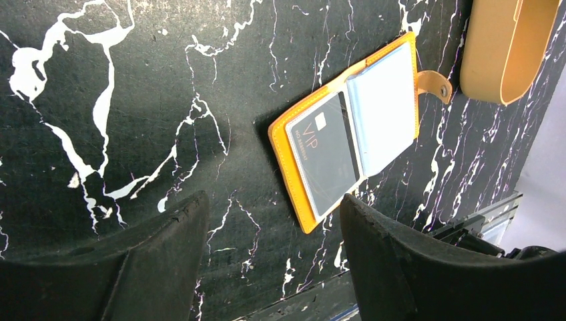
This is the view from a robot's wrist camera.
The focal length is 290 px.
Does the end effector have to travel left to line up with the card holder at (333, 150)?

no

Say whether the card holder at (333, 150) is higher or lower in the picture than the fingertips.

higher

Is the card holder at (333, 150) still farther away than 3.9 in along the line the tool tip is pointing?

no

